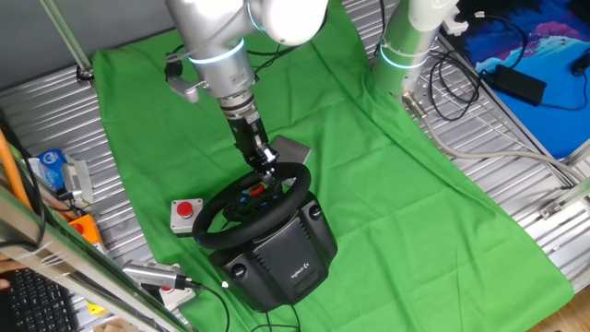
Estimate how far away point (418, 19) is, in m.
0.930
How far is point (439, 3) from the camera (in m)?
0.894
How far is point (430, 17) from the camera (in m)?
0.926
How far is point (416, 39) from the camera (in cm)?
98.8
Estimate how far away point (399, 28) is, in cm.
98.5
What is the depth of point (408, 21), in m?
0.950
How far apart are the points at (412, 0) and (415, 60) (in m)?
0.193
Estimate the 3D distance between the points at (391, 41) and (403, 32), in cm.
4.9
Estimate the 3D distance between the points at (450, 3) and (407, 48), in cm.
14.3
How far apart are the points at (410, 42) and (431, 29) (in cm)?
5.4
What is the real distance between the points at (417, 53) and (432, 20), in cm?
10.2
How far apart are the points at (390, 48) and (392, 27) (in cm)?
5.6
